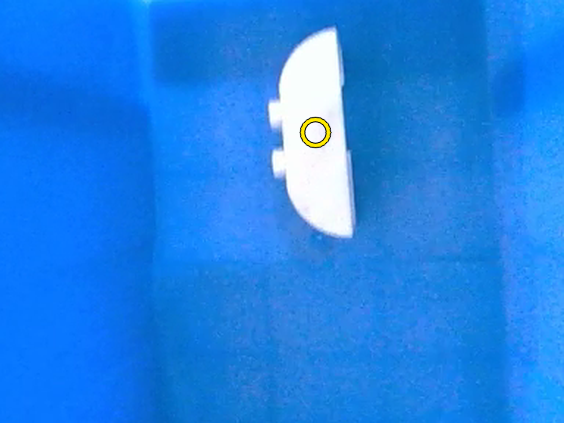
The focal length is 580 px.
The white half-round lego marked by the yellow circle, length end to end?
2.3 in
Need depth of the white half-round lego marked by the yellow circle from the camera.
7.0 in
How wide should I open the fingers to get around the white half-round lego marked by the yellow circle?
0.8 in
